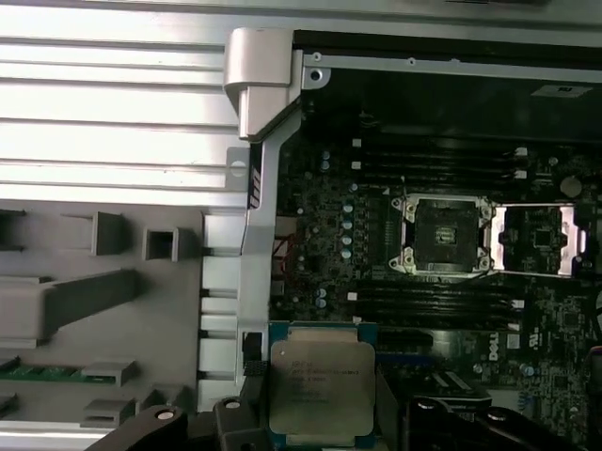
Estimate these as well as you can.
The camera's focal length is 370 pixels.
Input: Camera-to-motherboard at [375, 310] range (m)?
Output: Roughly 0.340 meters from the viewpoint.
Input: I want to know how far the cpu at [321, 387] is from the camera. Answer in m.
Output: Depth: 0.150 meters.
Input: What's the extra depth of point [69, 22] beyond point [334, 42] (m)?
Output: Point [69, 22] is farther by 0.170 meters.
